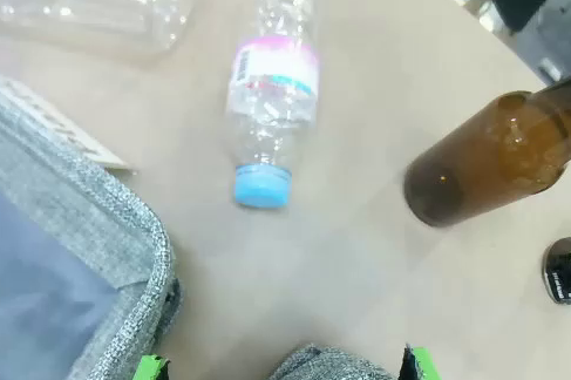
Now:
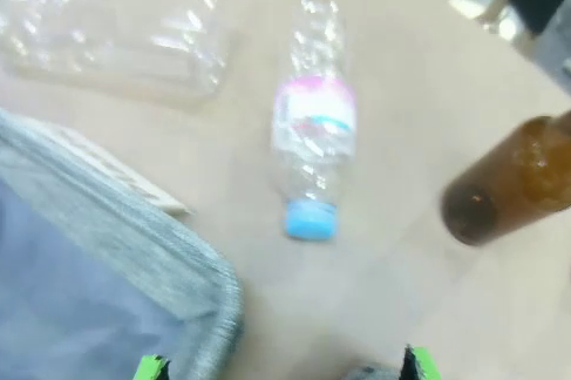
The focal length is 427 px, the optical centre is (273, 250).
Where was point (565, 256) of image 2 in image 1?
[533, 247]
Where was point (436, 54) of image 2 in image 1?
[410, 28]
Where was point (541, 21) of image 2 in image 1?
[521, 19]
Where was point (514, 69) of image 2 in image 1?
[491, 51]
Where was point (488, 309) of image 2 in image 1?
[448, 295]
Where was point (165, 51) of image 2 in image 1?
[125, 5]
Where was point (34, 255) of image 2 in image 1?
out of view
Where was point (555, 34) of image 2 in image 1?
[534, 33]
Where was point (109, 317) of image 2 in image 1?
[42, 282]
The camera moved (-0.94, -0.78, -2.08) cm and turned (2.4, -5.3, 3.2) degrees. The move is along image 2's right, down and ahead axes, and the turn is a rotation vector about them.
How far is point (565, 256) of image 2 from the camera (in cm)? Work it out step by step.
Same point in image 1: (533, 247)
Lens distortion: too large to triangulate
Depth by eye: about 30.1 cm
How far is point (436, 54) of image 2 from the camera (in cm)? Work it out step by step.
Same point in image 1: (410, 28)
Lens distortion: too large to triangulate
Depth by eye: about 32.5 cm
